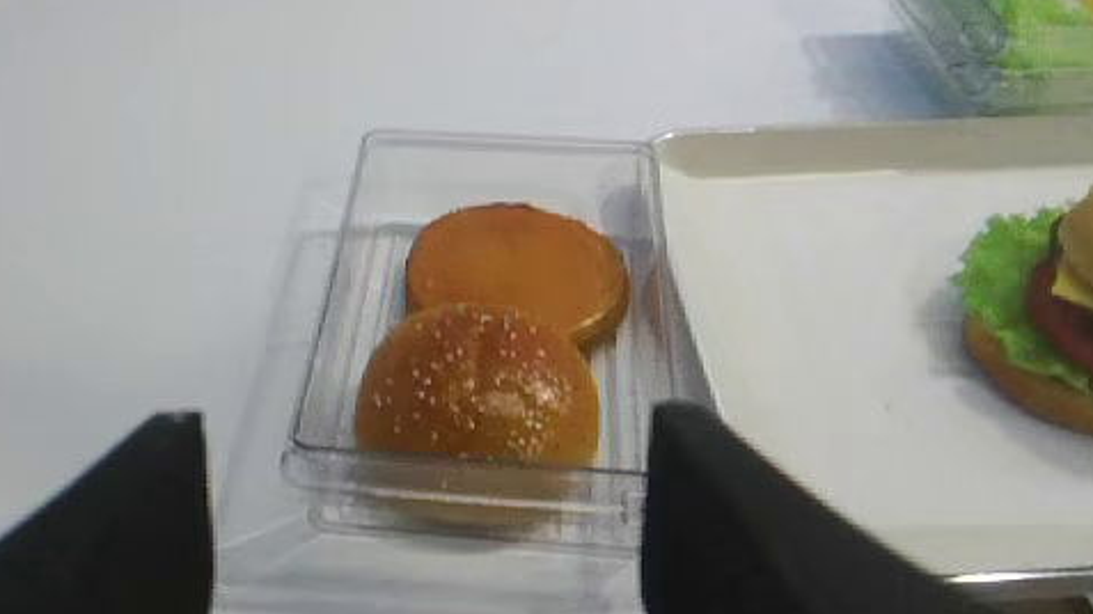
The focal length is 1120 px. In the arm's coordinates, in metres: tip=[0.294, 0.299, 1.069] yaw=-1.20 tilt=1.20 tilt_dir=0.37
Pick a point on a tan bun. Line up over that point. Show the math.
Tan bun: pixel (1062, 404)
Spot straight below the gripper: below the picture
Error right in the picture ~ 0.249 m
Error up in the picture ~ 0.207 m
Picture right, in the arm's axes = (cos(yaw), sin(yaw)) = (cos(-1.20), sin(-1.20)) = (0.362, -0.932)
Picture up, in the arm's axes = (-sin(yaw), cos(yaw)) = (0.932, 0.362)
Move = error right * picture right + error up * picture up = 0.249 * (0.362, -0.932) + 0.207 * (0.932, 0.362) = (0.283, -0.157) m
Target = tip + move = (0.294, 0.299) + (0.283, -0.157) = (0.577, 0.142) m
Distance to move = sqrt(0.283**2 + (-0.157)**2) = 0.324 m
Lined up already (within 0.02 m)? 0.324 >= 0.02, so no
